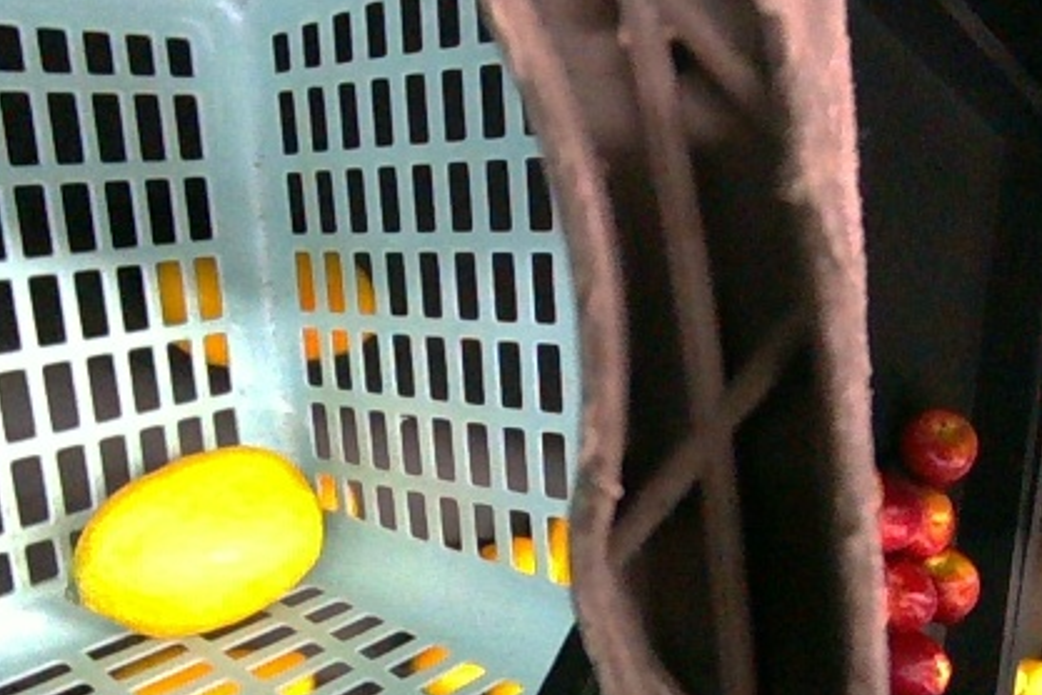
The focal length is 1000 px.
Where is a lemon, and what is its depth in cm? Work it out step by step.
Location: (198, 538)
Endpoints: (82, 604), (312, 489)
Span in the image = √((312 − 82)² + (604 − 489)²) = 257 px
Physical span ≈ 7.8 cm
Depth = focal length × physical span ÷ span in the image = 1000 × 7.8 ÷ 257 = 30.4 cm
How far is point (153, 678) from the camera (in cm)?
29.2
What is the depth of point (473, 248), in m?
0.289
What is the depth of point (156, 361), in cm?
32.2
